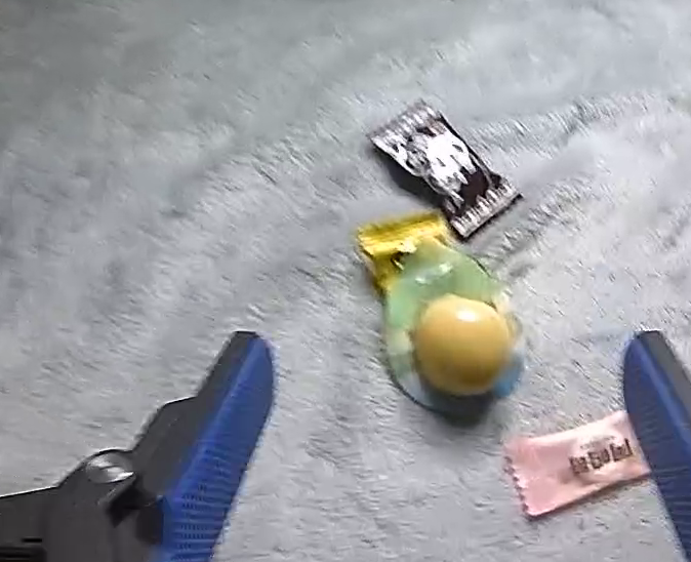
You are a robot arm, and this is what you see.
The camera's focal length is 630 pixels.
Q: If I'm looking through this camera, how far away is pixel <540, 30> in cm?
A: 25.7 centimetres
Q: How far does pixel <119, 472> lie from the point of view of this shot in cm?
A: 8.2 centimetres
Q: I want to know how far pixel <67, 73> is from the camera. Answer in cm.
A: 22.9 centimetres
Q: Does pixel <370, 80> fall at a range of less than 51 centimetres from the camera?
A: yes
Q: For this image, determine the depth of pixel <375, 380>. Answer in cm.
A: 18.1 centimetres
Q: quick q: pixel <238, 148> under 41 centimetres from the cam?
A: yes
Q: Depth reading at pixel <531, 367> in cm?
A: 18.5 centimetres
Q: What distance is there between pixel <531, 367> and pixel <540, 30> in cm?
A: 16.0 centimetres
